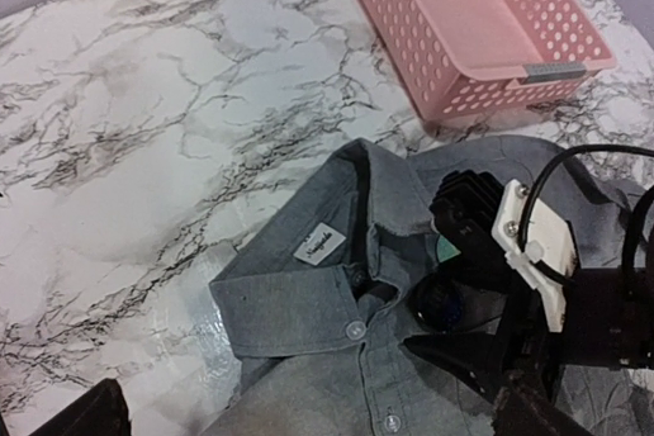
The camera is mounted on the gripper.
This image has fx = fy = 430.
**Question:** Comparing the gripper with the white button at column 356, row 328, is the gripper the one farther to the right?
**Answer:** No.

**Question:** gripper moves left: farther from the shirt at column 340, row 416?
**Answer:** Yes.

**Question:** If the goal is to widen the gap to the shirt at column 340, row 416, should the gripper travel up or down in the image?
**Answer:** up

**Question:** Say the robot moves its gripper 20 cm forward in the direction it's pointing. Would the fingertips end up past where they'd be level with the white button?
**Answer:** Yes.

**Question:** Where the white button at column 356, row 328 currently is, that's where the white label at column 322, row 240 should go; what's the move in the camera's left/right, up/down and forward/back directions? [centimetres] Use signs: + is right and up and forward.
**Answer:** [1.8, -4.4, -5.4]

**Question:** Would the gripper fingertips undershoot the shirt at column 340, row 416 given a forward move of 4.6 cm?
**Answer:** Yes.

